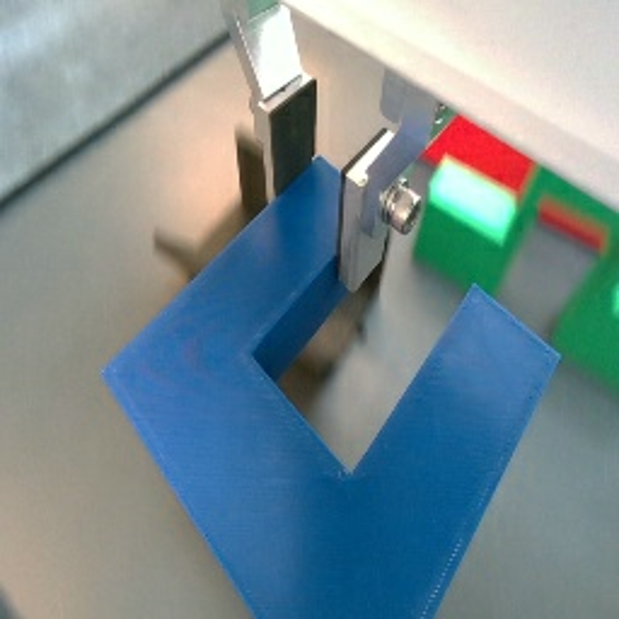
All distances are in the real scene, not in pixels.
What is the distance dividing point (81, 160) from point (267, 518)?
0.316m

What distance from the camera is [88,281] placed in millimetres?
263

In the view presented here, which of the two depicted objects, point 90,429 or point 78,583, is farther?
point 90,429

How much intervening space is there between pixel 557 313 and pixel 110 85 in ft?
1.280

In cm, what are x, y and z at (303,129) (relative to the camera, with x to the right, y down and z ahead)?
(0.0, -5.1, 14.1)

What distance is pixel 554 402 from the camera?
22.8cm

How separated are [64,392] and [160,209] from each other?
125 millimetres

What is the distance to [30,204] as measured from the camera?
0.970 ft

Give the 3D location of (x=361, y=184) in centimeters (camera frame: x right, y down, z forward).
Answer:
(1.7, -2.7, 11.1)

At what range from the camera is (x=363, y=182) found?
111 millimetres

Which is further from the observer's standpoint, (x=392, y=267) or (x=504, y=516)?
(x=392, y=267)

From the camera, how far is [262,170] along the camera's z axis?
0.261m

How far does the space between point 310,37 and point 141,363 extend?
0.394 meters

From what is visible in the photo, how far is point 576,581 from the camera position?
185mm

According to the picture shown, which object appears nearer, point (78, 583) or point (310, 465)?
point (310, 465)

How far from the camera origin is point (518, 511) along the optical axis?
0.653 feet

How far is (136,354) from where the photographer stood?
0.119 meters
